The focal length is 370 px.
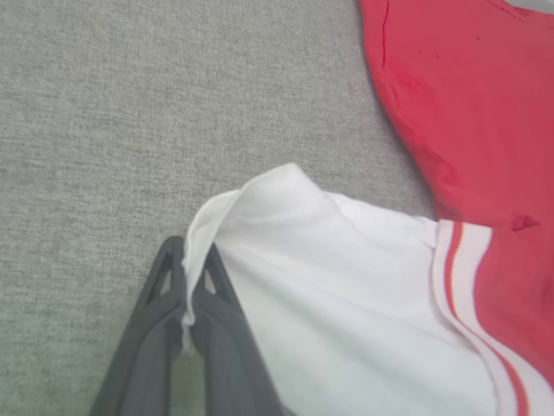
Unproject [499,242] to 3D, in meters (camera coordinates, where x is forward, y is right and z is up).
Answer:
(0.174, 0.093, -0.015)

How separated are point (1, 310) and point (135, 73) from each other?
0.10 m

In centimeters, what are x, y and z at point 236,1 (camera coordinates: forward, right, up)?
(19.1, -2.1, 10.7)

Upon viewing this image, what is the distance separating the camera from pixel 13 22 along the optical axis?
131mm

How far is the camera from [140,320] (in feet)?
0.23

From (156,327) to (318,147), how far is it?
116 millimetres

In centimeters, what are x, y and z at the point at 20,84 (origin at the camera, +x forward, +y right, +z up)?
(12.0, -9.3, 4.6)

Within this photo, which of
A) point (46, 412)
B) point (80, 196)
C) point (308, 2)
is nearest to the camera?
point (46, 412)

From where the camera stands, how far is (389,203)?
0.17 metres

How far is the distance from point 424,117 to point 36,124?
0.570 feet

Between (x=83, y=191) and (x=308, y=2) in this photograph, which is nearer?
(x=83, y=191)

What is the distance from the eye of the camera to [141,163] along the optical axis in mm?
126

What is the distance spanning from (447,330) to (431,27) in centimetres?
19.2

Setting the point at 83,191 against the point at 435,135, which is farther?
the point at 435,135

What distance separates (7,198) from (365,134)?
150 mm

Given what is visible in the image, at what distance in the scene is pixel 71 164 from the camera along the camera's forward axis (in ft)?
0.38

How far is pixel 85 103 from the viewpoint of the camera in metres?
0.13

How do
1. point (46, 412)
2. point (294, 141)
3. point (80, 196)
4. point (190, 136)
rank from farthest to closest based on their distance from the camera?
1. point (294, 141)
2. point (190, 136)
3. point (80, 196)
4. point (46, 412)

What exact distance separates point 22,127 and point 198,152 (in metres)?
0.06

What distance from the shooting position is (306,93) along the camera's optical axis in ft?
0.58

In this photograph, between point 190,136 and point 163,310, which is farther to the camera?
point 190,136

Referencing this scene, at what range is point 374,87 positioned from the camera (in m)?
0.20

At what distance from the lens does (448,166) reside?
0.18 metres
